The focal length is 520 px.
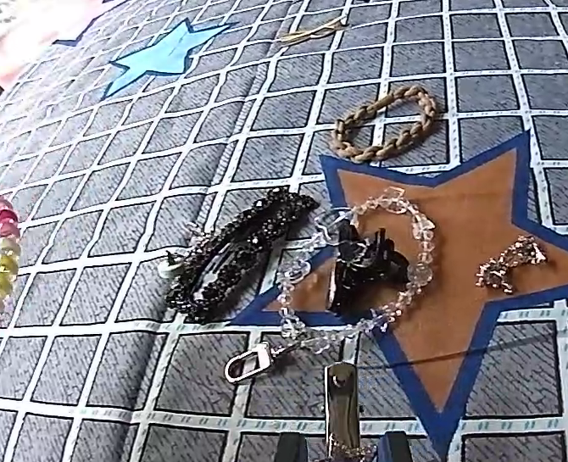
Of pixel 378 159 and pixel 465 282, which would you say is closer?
pixel 465 282

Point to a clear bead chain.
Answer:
[394,249]

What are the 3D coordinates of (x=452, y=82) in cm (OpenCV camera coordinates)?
(9.4, -8.8, 28.3)

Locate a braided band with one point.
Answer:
[386, 127]

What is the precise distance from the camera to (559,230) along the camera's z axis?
193mm

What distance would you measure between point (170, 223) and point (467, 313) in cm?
15.7

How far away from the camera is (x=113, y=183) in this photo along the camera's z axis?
1.039 ft

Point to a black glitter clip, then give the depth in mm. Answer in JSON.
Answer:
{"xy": [242, 255], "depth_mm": 226}

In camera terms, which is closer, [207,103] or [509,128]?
[509,128]

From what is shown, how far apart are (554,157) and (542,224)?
0.044 m

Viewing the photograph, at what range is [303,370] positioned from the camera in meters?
0.187

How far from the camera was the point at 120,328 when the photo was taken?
22.9 cm

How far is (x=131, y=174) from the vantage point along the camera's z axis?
31.8cm

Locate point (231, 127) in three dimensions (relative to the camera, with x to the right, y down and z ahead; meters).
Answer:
(-0.032, -0.063, 0.314)

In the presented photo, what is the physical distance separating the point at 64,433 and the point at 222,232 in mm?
116

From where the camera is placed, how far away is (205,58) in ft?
1.321

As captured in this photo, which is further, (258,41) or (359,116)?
(258,41)

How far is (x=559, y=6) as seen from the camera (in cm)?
31.6

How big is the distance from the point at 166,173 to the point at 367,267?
0.155m

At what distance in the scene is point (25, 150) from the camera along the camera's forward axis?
0.411m
